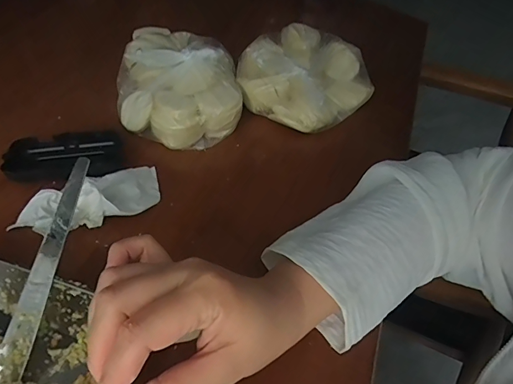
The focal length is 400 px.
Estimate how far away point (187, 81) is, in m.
0.439
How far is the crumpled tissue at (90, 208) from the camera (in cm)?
36.8
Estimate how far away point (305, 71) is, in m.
0.448
